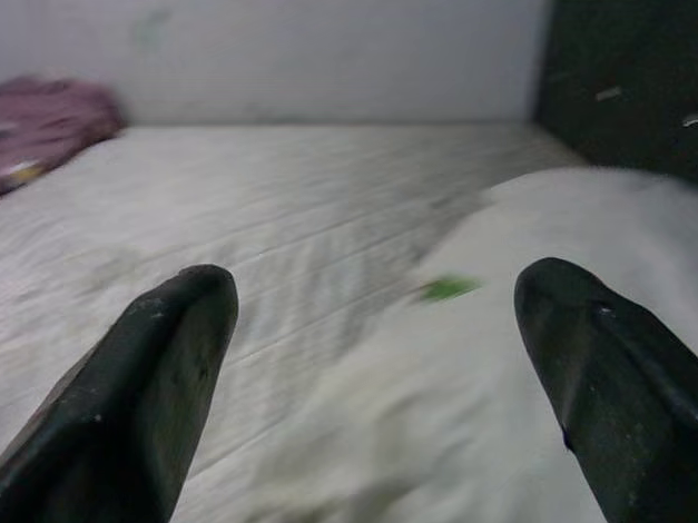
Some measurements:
The depth of the spot at pixel (537, 311) is 0.09 meters.
The camera is separated from the spot at pixel (51, 303) by 0.58 meters.
The segment joining the spot at pixel (97, 319) and the spot at pixel (51, 303) has a length of 0.08 meters.
Along the camera's viewing axis, the spot at pixel (214, 248) is 0.70 meters out.
